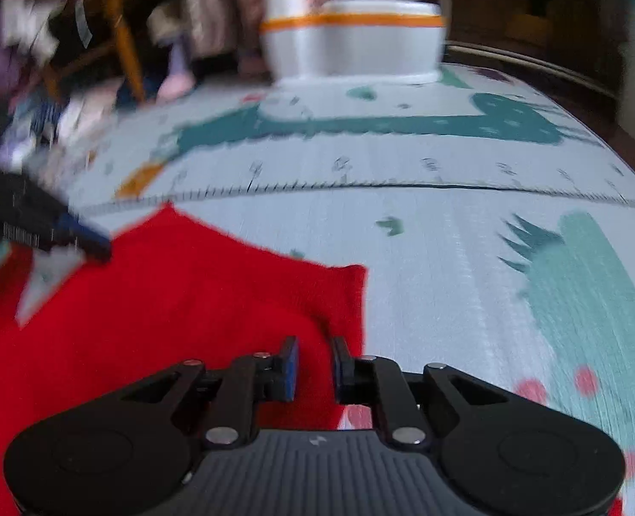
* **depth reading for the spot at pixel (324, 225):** 28.1cm.
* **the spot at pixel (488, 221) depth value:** 26.6cm.
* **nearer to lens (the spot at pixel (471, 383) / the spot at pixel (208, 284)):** The spot at pixel (471, 383).
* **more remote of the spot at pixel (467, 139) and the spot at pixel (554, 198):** The spot at pixel (467, 139).
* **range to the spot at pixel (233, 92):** 64.8cm.
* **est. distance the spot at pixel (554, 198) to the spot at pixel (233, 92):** 66.6cm.
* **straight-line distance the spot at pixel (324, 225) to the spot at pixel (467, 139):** 26.6cm.
